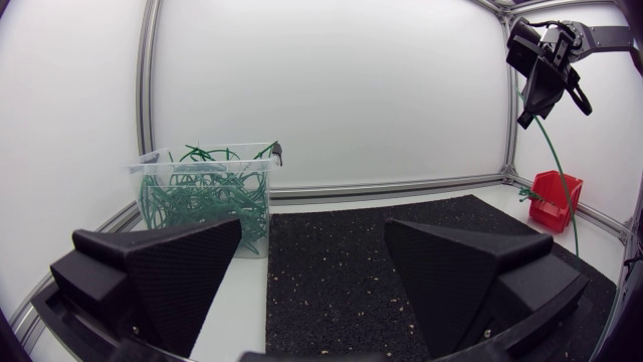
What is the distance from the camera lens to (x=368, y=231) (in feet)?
1.417

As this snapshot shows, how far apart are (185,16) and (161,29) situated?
0.085m

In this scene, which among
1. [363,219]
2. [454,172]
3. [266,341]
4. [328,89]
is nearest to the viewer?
[266,341]

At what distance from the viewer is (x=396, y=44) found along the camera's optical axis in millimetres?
589

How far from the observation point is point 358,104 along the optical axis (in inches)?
24.29

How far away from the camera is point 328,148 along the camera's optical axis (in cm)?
63.4

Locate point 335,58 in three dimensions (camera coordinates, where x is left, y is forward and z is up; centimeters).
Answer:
(-6.3, 57.9, 28.9)

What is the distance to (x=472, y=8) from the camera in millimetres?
580

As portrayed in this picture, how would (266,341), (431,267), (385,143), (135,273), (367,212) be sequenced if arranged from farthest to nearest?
(385,143)
(367,212)
(266,341)
(431,267)
(135,273)

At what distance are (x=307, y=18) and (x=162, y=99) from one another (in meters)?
0.473

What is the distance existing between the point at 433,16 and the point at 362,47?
0.321 metres

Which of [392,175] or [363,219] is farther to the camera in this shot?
[392,175]

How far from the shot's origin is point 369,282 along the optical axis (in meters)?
0.288

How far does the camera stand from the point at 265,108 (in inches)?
23.10

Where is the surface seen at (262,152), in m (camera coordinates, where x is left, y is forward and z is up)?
(0.099, 0.452, 0.023)

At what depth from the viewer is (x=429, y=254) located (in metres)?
0.065

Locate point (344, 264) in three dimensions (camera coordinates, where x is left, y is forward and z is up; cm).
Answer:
(-5.0, 33.1, -15.8)

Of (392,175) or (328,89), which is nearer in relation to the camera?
(328,89)

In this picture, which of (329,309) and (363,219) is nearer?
(329,309)

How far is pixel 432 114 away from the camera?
0.654 m

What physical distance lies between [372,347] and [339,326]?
0.048m

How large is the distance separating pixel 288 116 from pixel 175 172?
36.4 centimetres

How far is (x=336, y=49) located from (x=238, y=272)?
0.579 m
